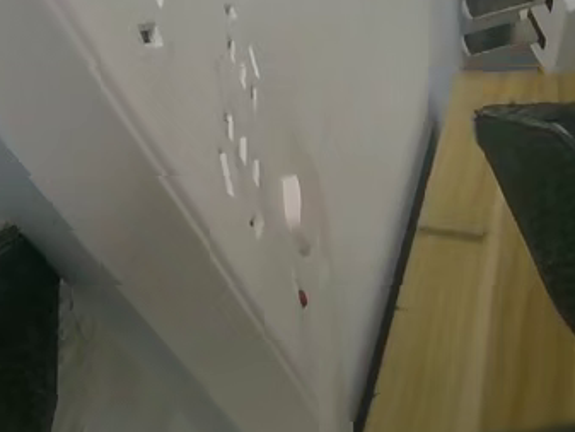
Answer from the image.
Depth reading at the spot at (x=111, y=229), in inches? Answer: From where the picture was taken, the spot at (x=111, y=229) is about 3.2 inches away.
How far does the camera sit from the spot at (x=205, y=251), in inches? Answer: The camera depth at the spot at (x=205, y=251) is 3.6 inches.
Work out how far the spot at (x=55, y=393) is from the camera's viewpoint. Use inches. Answer: The depth of the spot at (x=55, y=393) is 3.3 inches.
the depth at the spot at (x=115, y=286), in inches? Answer: The camera is separated from the spot at (x=115, y=286) by 3.5 inches.
Give me the range from the camera to the spot at (x=75, y=207). Use inches. Answer: The range from the camera to the spot at (x=75, y=207) is 3.1 inches.
In the actual world, the spot at (x=142, y=173) is how far from the spot at (x=115, y=286), in inches? Answer: Measured in 3D, the distance from the spot at (x=142, y=173) to the spot at (x=115, y=286) is 0.7 inches.
What's the z-distance of the spot at (x=108, y=241) from the camera, in inches? Answer: The camera sees the spot at (x=108, y=241) at a depth of 3.3 inches.
